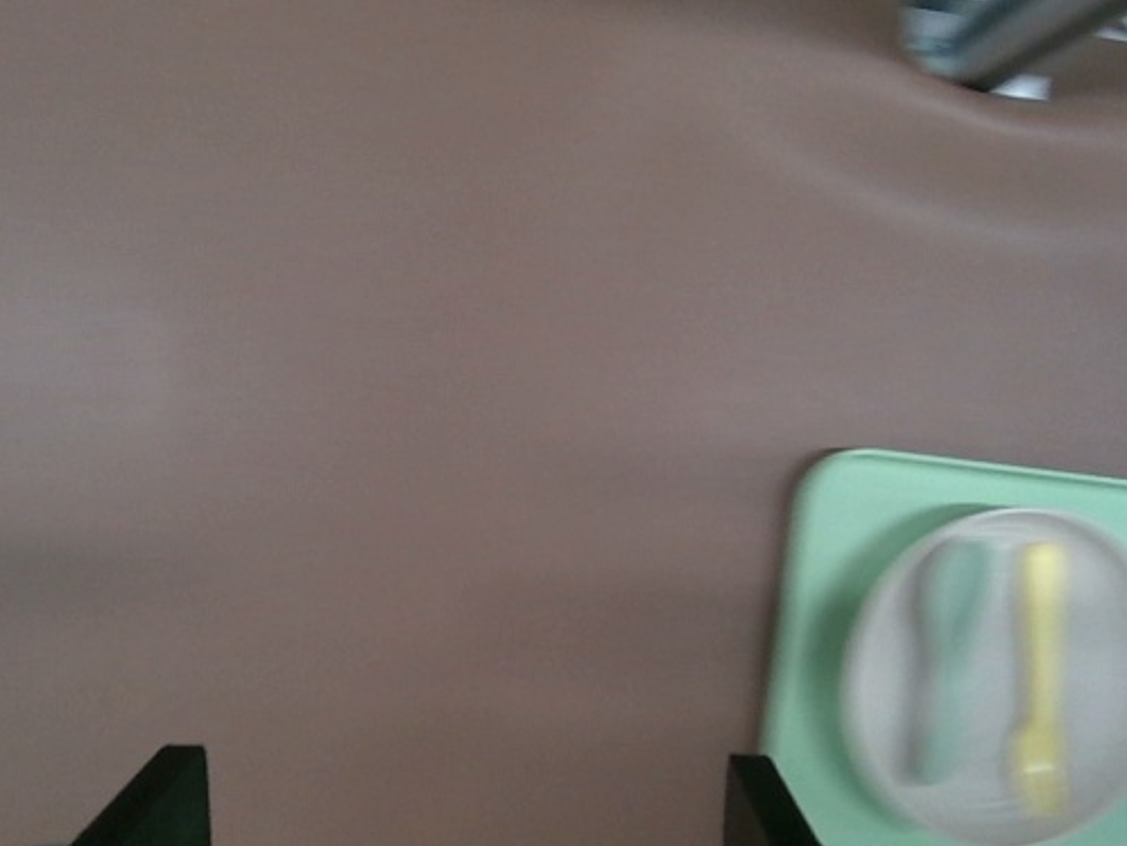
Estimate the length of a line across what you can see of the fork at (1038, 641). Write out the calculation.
Physical size: about 15.7 cm
Edge pixels: (1038, 544), (1038, 815)
Apparent size = 815 - 544 = 271 px
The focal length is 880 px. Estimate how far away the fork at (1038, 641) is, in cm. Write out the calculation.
Distance = focal length * physical size / apparent size = 880 * 15.7 / 271 = 51.0 cm
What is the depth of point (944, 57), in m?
0.489
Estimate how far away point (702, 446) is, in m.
0.487
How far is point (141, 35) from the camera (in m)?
0.441
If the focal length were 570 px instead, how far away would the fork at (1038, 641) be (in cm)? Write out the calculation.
Distance = focal length * physical size / apparent size = 570 * 15.7 / 271 = 33.0 cm
